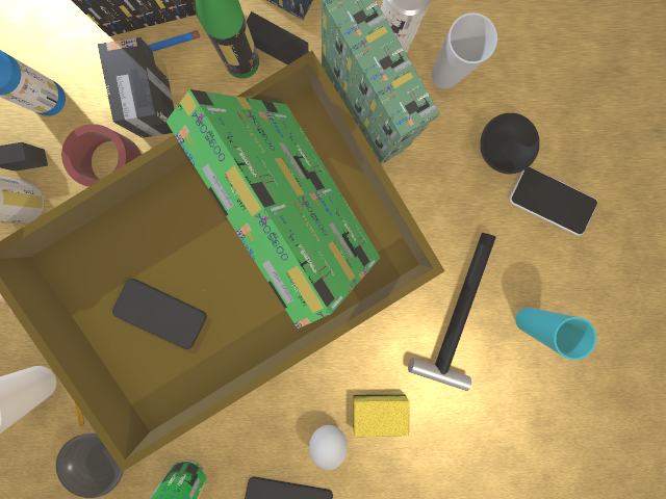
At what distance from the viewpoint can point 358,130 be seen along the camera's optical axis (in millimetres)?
491

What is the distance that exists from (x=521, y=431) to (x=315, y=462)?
0.391 meters

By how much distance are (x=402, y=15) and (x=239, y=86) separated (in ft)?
0.940

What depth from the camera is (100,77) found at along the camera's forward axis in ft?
1.796

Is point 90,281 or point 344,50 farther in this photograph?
point 90,281

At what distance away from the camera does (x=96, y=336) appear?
561mm

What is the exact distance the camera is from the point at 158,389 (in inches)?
22.37

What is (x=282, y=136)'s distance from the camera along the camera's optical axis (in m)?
0.469

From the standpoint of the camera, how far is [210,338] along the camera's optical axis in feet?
1.863

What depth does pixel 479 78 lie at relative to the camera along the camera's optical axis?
0.569 meters

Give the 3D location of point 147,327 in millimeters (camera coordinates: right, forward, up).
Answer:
(-325, 555, -138)

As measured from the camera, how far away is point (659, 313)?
59.8cm

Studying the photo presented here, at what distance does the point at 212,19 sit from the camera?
16.25 inches

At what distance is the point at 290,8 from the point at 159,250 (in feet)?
1.555

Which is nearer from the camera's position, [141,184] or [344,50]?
[344,50]

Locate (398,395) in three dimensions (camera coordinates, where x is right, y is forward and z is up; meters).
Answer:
(0.119, 0.581, -0.268)

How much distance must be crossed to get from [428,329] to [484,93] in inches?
17.31

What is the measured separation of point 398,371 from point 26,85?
0.757 m

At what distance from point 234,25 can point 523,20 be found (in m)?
0.507

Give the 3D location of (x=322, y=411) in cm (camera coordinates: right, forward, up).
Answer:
(-2.0, 58.3, -29.8)
